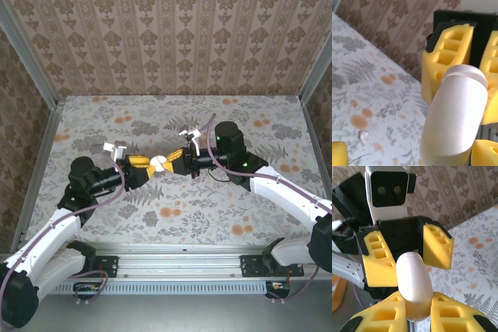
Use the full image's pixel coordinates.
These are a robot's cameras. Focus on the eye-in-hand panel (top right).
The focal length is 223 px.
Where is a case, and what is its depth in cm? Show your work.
Position in the image: (454, 120)
Opposite edges: (427, 112), (478, 128)
Apparent size = sqrt((478 - 427)^2 + (128 - 112)^2) = 53 px
Actual size: about 2.1 cm
Depth = focal length * actual size / apparent size = 223 * 2.1 / 53 = 8.8 cm
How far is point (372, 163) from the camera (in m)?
0.41
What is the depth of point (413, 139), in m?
0.53
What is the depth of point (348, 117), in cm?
47.3
